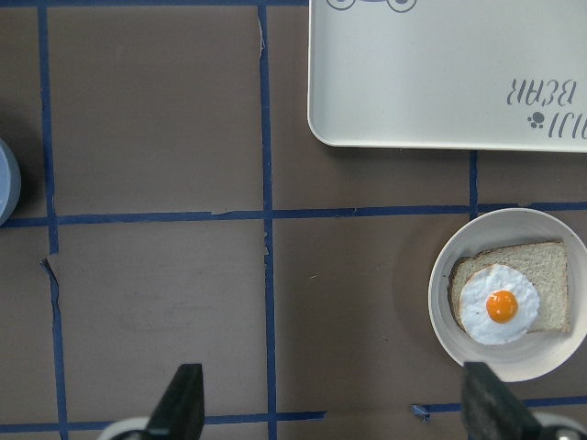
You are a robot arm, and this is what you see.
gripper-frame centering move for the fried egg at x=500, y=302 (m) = right 0.211, then down 0.066
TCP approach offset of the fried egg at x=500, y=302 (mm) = 307
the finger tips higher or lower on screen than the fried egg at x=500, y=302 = lower
